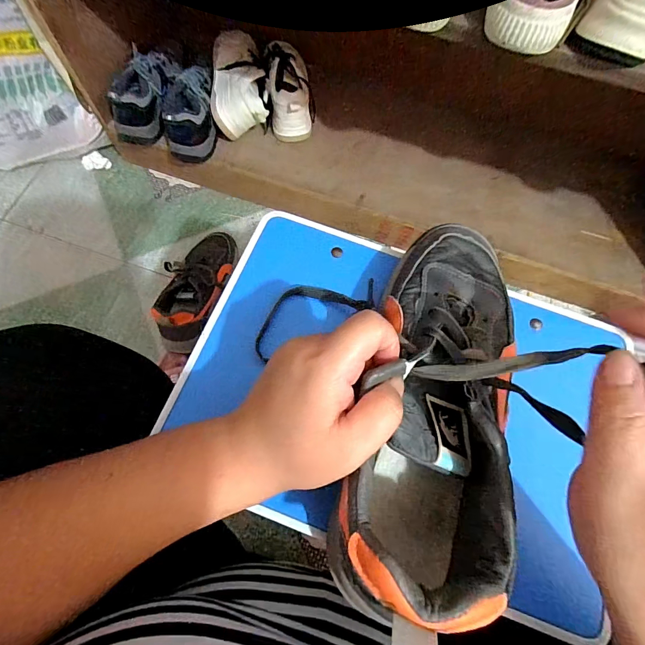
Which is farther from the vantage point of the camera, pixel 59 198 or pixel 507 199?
pixel 59 198

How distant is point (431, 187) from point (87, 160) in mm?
787

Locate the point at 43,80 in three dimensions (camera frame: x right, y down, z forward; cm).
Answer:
(-54.2, -47.0, 71.7)

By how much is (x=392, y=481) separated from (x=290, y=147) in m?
0.728

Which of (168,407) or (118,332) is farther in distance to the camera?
(118,332)

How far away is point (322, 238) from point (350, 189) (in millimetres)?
471

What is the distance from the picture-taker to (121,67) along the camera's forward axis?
729mm

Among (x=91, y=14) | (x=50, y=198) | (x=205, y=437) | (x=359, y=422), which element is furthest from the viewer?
(x=50, y=198)

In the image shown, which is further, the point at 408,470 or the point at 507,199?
the point at 507,199

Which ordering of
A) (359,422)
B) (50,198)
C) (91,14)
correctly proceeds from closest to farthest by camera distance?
(359,422), (91,14), (50,198)

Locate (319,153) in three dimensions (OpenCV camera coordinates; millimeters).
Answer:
(-6, -358, 780)

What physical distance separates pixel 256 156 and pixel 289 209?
12.5 centimetres

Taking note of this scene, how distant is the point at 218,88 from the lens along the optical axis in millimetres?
719

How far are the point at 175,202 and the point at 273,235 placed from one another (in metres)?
0.628

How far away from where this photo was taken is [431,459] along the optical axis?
21.0 cm

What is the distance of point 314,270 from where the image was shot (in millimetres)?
330

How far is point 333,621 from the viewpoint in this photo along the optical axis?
0.243m

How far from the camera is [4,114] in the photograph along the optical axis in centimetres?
73.0

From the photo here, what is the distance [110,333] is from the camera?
29.40 inches

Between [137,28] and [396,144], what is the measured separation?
56.1 centimetres

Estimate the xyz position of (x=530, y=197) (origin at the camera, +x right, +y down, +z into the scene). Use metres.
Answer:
(0.436, -0.262, 0.773)

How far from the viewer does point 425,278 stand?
0.886 feet

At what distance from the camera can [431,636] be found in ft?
0.539
